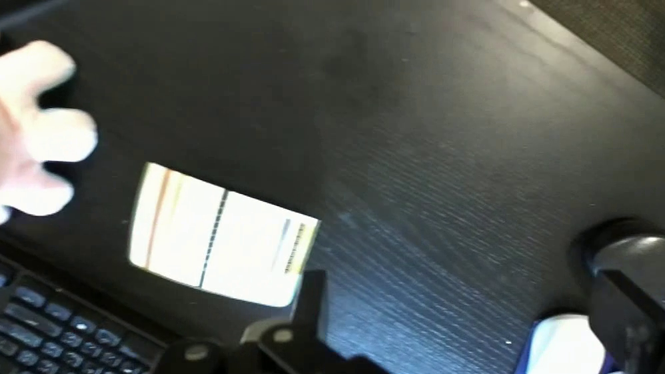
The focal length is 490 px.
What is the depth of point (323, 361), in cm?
10.3
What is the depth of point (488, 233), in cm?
43.9
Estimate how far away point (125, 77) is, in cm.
38.5
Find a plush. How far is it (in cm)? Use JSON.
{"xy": [4, 135], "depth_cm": 34.9}
